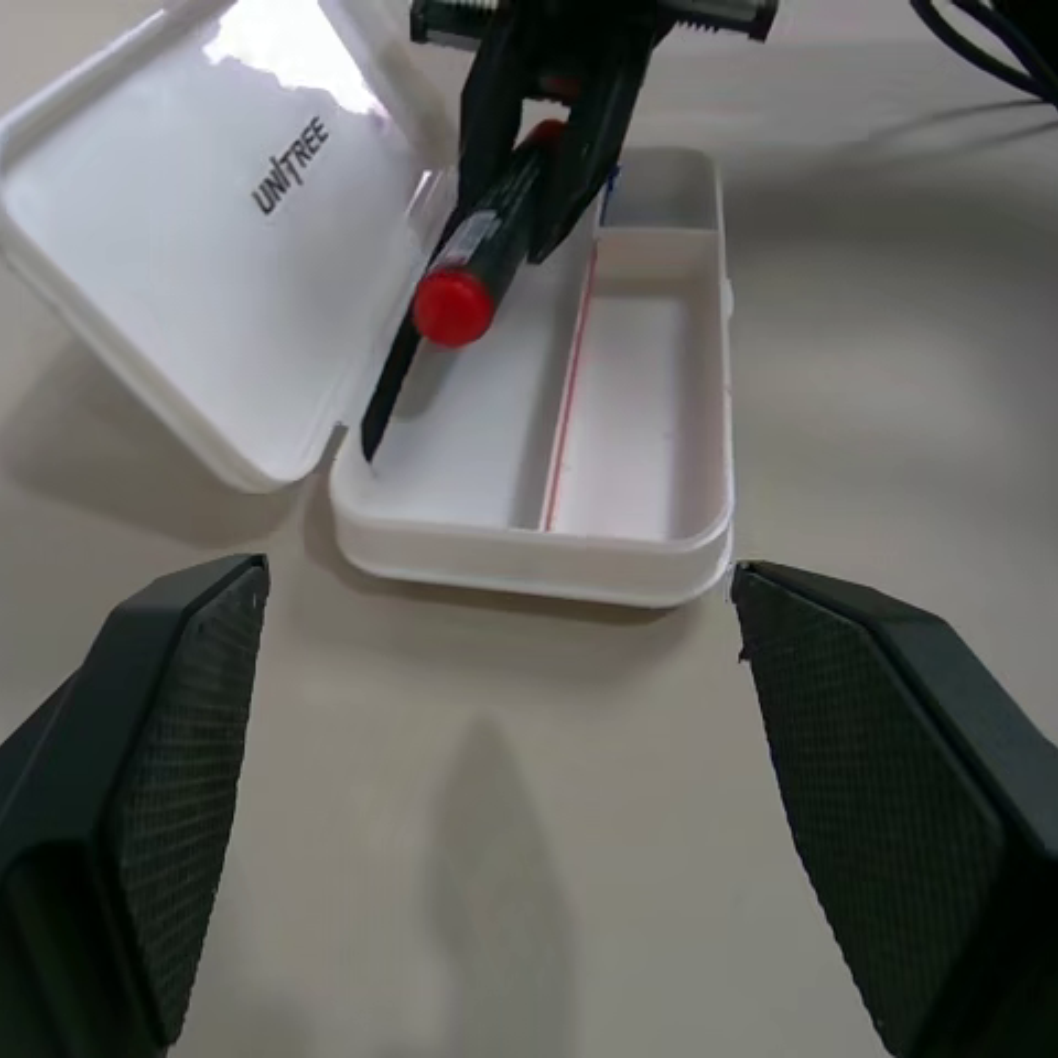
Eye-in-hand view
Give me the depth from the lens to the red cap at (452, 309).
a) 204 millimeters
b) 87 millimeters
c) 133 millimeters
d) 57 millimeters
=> a
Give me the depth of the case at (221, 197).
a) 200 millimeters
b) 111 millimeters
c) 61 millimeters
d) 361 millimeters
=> a
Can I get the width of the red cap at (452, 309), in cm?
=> 1.9 centimeters.
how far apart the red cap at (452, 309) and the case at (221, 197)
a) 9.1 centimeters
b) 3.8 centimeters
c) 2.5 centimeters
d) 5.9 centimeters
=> d
